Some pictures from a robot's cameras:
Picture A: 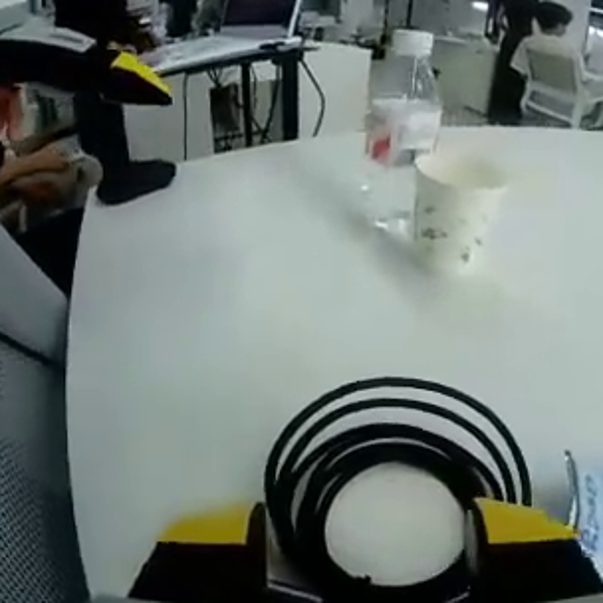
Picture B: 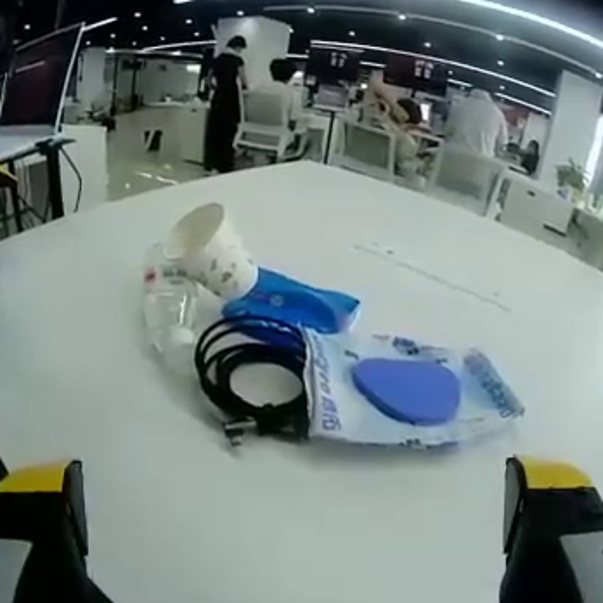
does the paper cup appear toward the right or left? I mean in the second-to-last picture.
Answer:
right
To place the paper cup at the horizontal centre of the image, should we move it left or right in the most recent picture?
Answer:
right
